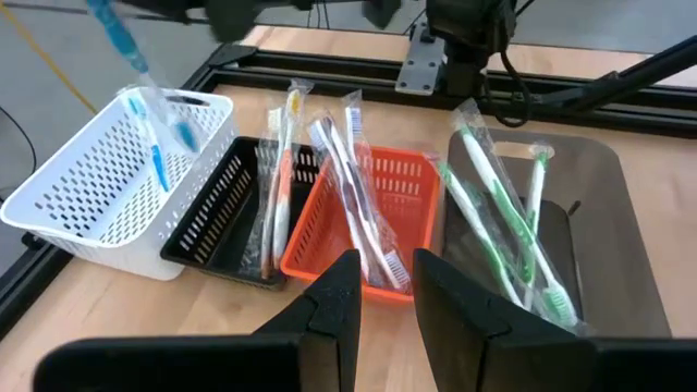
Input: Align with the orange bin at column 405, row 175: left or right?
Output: Right.
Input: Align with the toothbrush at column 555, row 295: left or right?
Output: Right.
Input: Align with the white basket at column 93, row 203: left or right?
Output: Left.
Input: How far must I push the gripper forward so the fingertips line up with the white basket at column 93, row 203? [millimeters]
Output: About 256 millimeters.
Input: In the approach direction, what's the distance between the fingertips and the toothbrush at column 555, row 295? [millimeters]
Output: About 127 millimeters.
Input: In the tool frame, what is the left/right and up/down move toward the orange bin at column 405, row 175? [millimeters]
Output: Right: 44 millimeters, then down: 45 millimeters.
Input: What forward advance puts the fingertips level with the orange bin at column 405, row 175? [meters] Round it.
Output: About 0.25 meters.
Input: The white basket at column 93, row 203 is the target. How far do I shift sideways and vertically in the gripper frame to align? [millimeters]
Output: Left: 290 millimeters, then down: 77 millimeters.
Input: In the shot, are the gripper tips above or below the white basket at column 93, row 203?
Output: Below.
